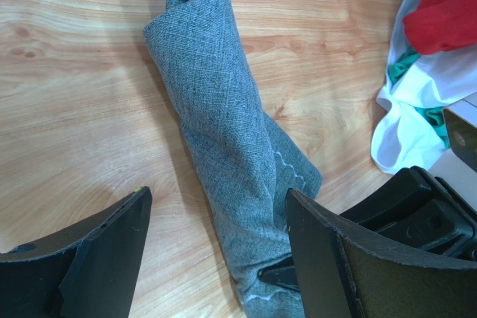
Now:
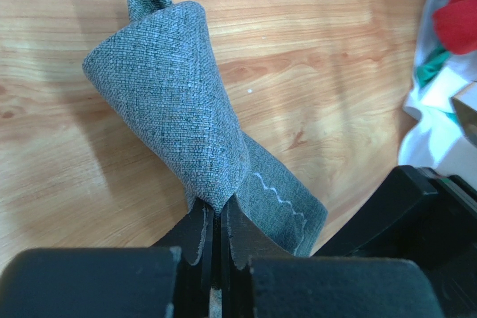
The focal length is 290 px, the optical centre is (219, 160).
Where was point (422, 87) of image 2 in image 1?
[393, 82]
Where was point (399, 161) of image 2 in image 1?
[372, 147]
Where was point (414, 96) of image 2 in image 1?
[386, 90]
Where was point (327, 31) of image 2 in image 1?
[308, 22]
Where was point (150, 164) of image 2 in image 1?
[148, 115]
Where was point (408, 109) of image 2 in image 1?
[380, 100]
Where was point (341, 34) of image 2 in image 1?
[321, 27]
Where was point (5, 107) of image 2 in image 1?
[28, 48]
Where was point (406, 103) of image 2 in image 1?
[379, 95]
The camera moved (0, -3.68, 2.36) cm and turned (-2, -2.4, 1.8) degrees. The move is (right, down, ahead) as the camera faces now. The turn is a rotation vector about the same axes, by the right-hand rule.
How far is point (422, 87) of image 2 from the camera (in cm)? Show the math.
In image 1: (393, 82)
Lens distortion: small
With the camera's turn undone = (393, 82) rotated by (2, 2.4, -1.8) degrees = (409, 63)
Parallax in y = 63 − 87 = -24 px
Pixels from centre = 63 − 160 = -97 px
Depth = (focal length × move down − pixels from centre × move ahead) / parallax = (290 × (-3.68) − (-97) × 2.36) / (-24) = (-1067.2 − (-228.92)) / (-24) = -838.28 / (-24) = 34.9 cm
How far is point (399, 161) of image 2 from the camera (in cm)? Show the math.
In image 1: (372, 147)
Lens distortion: small
With the camera's turn undone = (372, 147) rotated by (2, 2.4, -1.8) degrees = (388, 131)
Parallax in y = 131 − 161 = -30 px
Pixels from centre = 131 − 160 = -29 px
Depth = (focal length × move down − pixels from centre × move ahead) / parallax = (290 × (-3.68) − (-29) × 2.36) / (-30) = (-1067.2 − (-68.44)) / (-30) = -998.76 / (-30) = 33.3 cm
